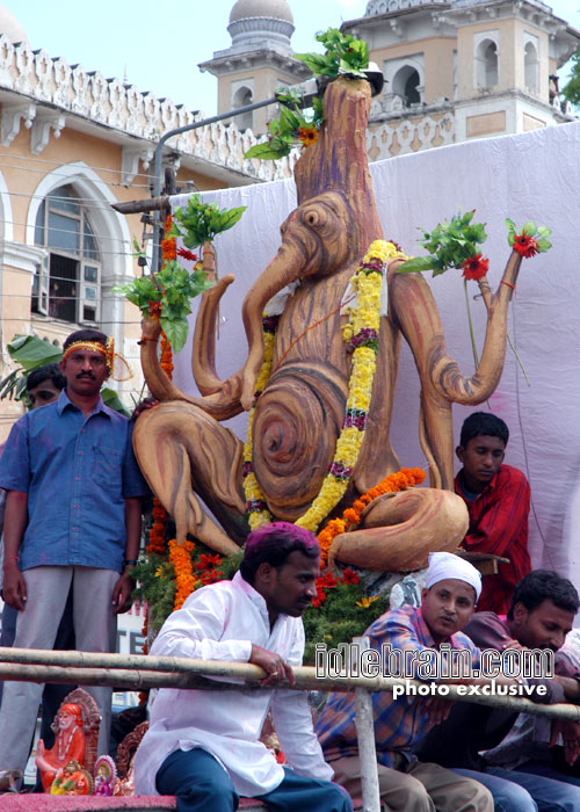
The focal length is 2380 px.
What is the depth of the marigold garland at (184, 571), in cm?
1060.1
